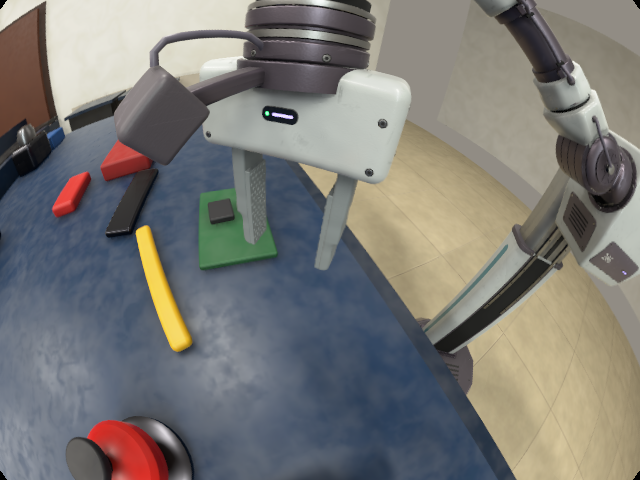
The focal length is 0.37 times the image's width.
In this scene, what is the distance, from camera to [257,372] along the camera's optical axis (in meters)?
0.272

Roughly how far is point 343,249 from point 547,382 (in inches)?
79.79

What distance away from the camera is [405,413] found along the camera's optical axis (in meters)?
0.249

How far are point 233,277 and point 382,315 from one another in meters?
0.250

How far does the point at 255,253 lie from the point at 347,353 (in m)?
0.220

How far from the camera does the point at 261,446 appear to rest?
20.3 cm

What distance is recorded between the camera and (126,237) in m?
0.386

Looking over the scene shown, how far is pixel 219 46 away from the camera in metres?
2.266

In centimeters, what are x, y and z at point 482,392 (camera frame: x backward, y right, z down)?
(-97.0, 96.3, 90.4)

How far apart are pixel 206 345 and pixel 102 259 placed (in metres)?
0.305

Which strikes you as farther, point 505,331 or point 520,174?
point 520,174

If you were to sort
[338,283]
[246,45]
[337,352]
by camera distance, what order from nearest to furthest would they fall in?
[246,45], [337,352], [338,283]

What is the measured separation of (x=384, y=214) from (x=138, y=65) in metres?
3.630

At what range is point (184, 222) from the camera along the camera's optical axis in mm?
440

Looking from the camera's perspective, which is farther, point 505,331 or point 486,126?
point 486,126

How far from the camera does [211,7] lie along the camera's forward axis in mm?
1781

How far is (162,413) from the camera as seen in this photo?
200mm

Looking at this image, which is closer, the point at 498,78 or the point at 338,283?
the point at 338,283

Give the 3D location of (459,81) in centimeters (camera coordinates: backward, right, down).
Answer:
(-456.3, 370.9, -421.5)

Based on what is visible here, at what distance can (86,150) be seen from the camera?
0.658m

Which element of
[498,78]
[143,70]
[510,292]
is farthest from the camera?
[498,78]

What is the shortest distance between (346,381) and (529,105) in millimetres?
6277

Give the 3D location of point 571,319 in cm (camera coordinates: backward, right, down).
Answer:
(-135.9, 260.9, 82.5)
